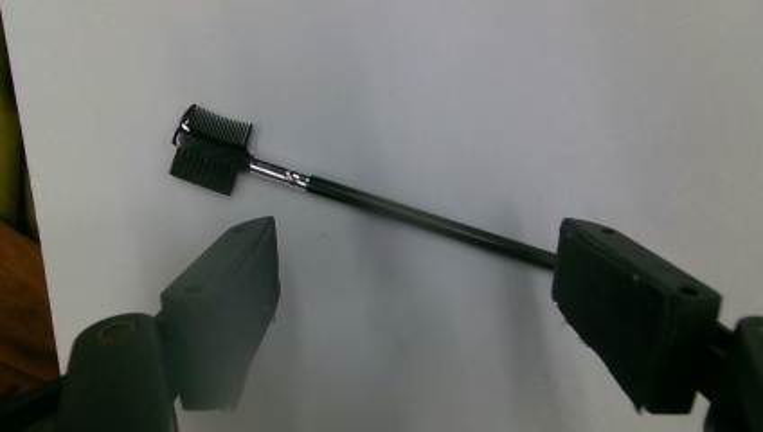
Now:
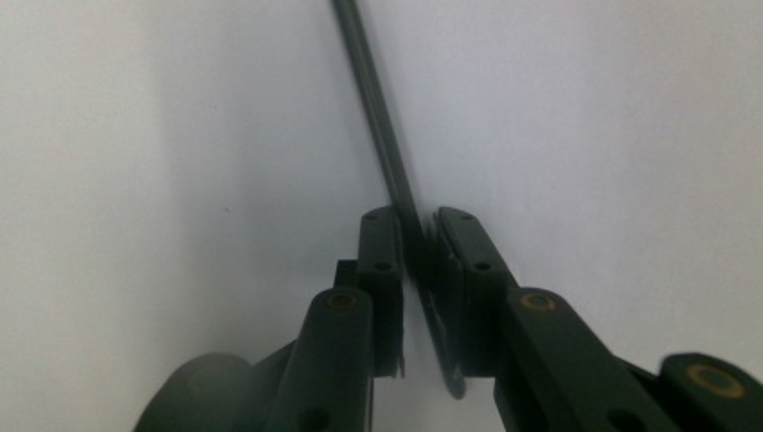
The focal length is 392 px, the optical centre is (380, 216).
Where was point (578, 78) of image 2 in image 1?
[595, 96]
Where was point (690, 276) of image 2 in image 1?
[728, 248]
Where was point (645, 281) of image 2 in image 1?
[688, 257]
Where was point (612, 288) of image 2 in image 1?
hidden
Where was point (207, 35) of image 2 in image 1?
[300, 100]
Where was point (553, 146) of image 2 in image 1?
[585, 152]
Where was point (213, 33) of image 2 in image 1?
[305, 98]
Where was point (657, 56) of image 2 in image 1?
[656, 73]
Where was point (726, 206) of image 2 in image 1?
[744, 183]
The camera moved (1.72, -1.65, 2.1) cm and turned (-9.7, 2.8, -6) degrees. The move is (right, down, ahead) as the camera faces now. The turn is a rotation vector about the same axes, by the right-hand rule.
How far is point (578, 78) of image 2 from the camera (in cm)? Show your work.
In image 1: (595, 96)
Lens distortion: small
Corrected for the turn = (595, 96) rotated by (9.7, -2.8, 6) degrees = (599, 47)
Shift in y = 47 − 78 = -31 px
Pixels from centre = 47 − 216 = -169 px
Depth = (focal length × move down − pixels from centre × move ahead) ÷ shift = (392 × (-1.65) − (-169) × 2.1) ÷ (-31) = (-646.8 − (-354.9)) ÷ (-31) = -291.9 ÷ (-31) = 9.4 cm
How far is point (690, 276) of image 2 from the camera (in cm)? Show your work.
In image 1: (728, 248)
Lens distortion: small
Corrected for the turn = (728, 248) rotated by (9.7, -2.8, 6) degrees = (691, 215)
Shift in y = 215 − 276 = -61 px
Pixels from centre = 215 − 216 = -1 px
Depth = (focal length × move down − pixels from centre × move ahead) ÷ shift = (392 × (-1.65) − (-1) × 2.1) ÷ (-61) = (-646.8 − (-2.1)) ÷ (-61) = -644.7 ÷ (-61) = 10.6 cm
